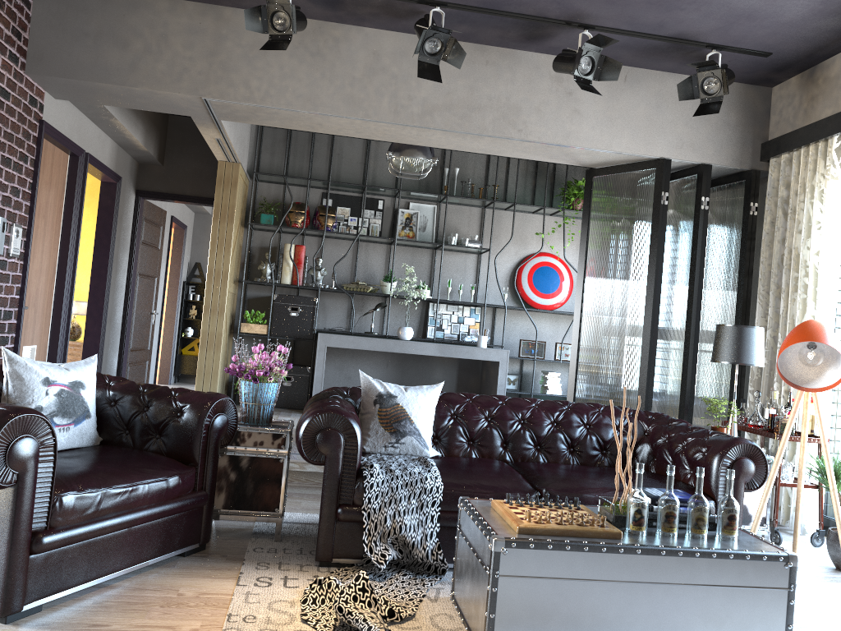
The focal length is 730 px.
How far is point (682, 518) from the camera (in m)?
3.241
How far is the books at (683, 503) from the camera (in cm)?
326.7
